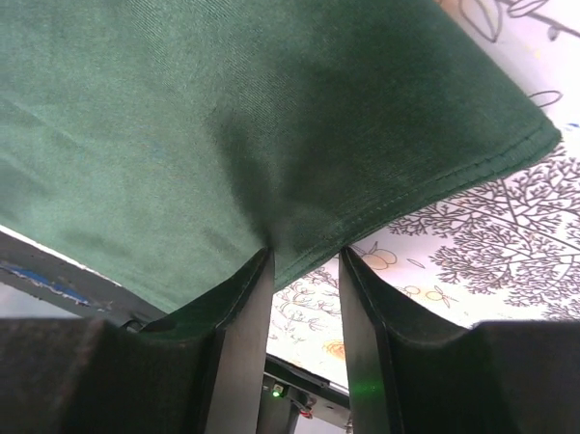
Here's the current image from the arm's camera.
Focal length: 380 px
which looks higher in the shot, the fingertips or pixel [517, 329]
In the shot, the fingertips appear higher than pixel [517, 329].
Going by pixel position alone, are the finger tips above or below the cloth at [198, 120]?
In the photo, the finger tips are below the cloth at [198, 120].
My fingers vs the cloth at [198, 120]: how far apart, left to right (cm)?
3 centimetres left, more or less.
